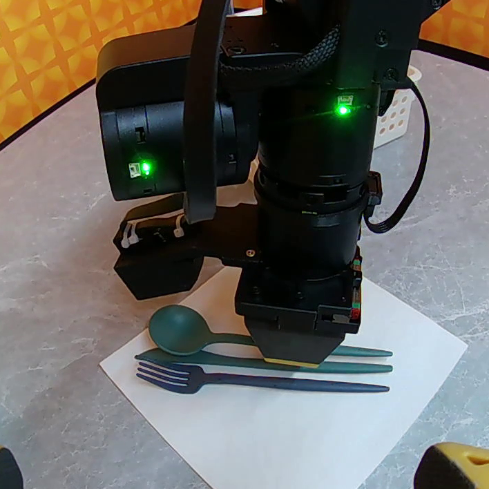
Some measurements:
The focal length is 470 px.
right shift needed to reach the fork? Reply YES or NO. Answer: NO
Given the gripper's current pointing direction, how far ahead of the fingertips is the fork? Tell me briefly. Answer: 18.4 centimetres in the pointing direction.
